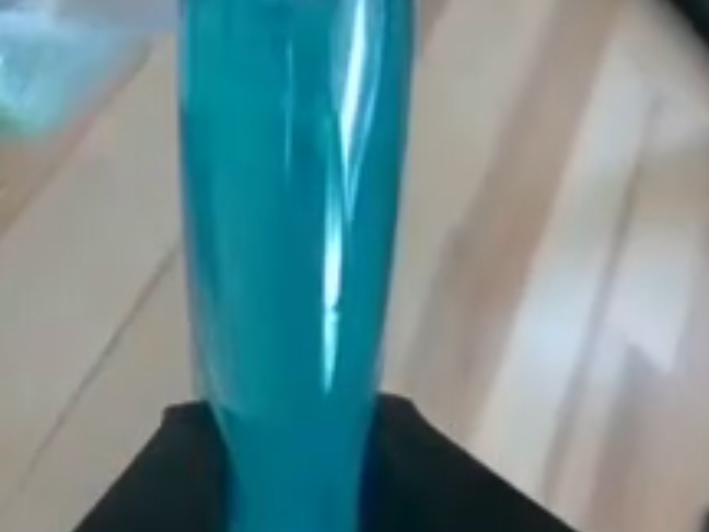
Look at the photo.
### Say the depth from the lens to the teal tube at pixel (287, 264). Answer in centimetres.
9.1 centimetres

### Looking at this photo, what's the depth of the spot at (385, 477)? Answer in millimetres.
87 millimetres

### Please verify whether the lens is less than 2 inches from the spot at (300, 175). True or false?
false

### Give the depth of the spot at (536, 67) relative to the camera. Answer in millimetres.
506 millimetres

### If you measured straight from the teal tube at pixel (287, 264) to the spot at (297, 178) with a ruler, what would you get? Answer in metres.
0.007 metres

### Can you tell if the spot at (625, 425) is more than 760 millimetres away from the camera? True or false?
false

